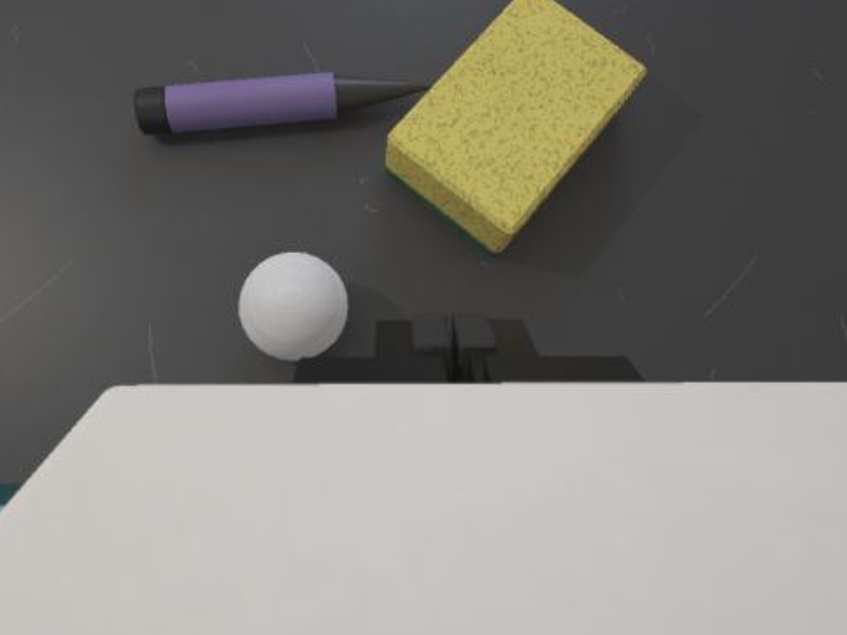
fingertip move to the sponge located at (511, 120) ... right by 3.4 centimeters, up by 3.6 centimeters, forward by 14.8 centimeters
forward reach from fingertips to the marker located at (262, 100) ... 16.4 centimeters
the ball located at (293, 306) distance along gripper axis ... 9.8 centimeters
